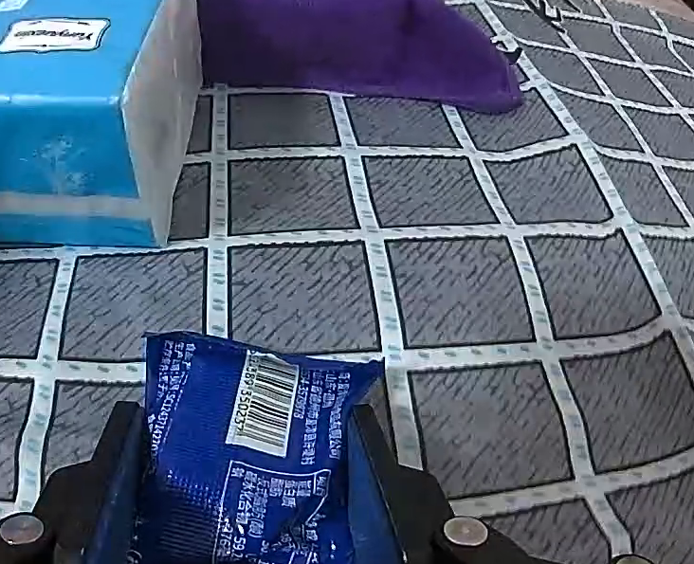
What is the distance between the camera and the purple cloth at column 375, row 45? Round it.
8in
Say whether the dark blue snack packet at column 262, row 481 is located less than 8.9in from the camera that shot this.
Yes
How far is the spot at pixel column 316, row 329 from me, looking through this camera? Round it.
6in
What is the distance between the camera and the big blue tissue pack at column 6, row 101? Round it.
4in
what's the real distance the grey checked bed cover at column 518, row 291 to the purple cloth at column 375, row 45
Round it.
4in
